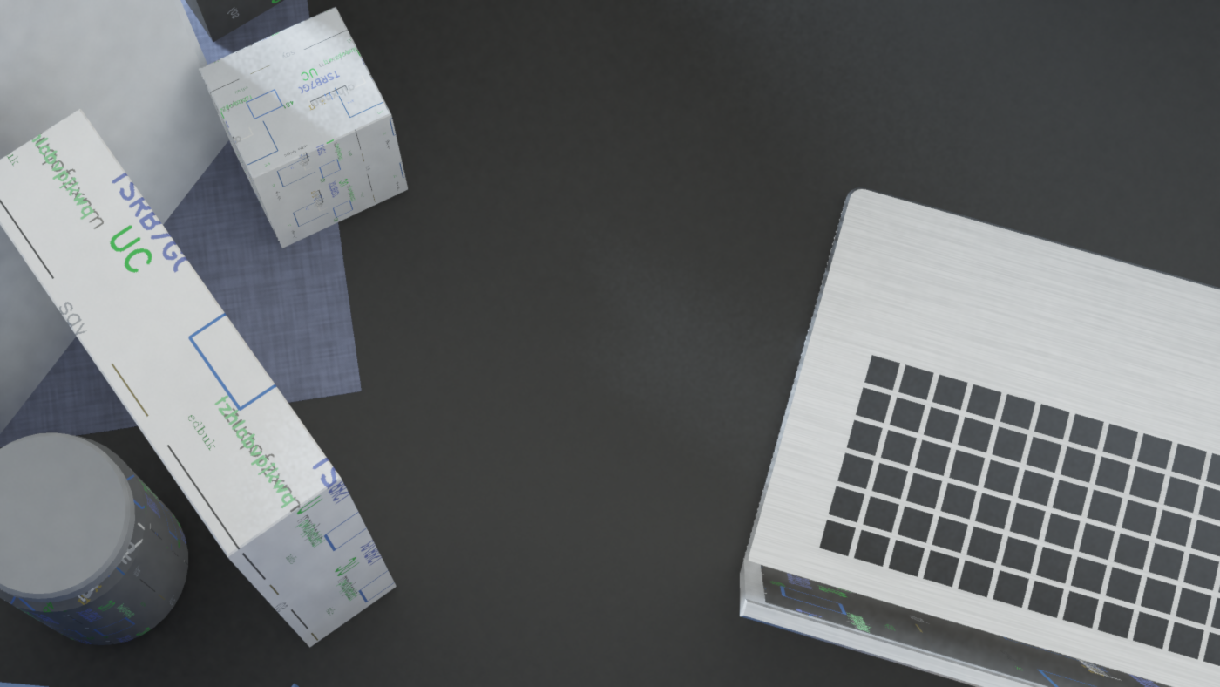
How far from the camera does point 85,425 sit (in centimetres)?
114.0

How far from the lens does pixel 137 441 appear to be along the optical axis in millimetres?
1139

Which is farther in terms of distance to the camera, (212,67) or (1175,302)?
(1175,302)

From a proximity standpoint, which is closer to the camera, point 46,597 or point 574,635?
point 46,597

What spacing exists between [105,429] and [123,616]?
131 millimetres

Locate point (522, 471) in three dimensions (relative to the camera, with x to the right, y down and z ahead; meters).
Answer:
(-0.047, 0.069, 1.138)

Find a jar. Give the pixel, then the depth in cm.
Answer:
[85, 540], 98.0 cm

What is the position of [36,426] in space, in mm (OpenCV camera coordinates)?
(-311, 45, 1140)

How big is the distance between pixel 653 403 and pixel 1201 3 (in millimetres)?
400

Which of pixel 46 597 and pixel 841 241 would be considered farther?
pixel 841 241

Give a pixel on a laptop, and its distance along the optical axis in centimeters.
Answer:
(998, 460), 113.1 centimeters

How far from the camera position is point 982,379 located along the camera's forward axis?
114.4 centimetres

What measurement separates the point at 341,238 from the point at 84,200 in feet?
0.966

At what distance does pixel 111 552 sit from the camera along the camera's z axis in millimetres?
979

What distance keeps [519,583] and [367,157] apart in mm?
240

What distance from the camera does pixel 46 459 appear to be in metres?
0.991

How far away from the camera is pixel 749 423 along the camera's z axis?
114.7cm

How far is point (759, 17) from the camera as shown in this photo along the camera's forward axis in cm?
121.3

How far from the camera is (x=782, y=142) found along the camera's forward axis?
119.2cm
